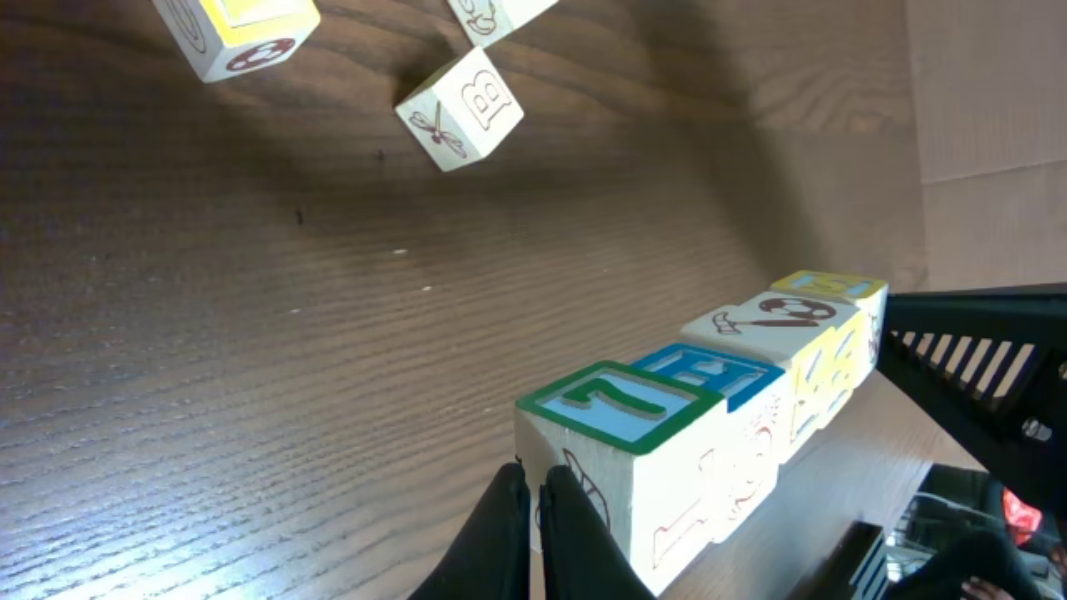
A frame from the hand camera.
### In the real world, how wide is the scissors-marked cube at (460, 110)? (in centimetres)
The scissors-marked cube at (460, 110): about 3.9 centimetres.

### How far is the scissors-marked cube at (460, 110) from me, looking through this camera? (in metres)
It's roughly 0.188 metres from the lens.

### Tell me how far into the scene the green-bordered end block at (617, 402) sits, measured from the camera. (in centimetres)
Approximately 10.2 centimetres.

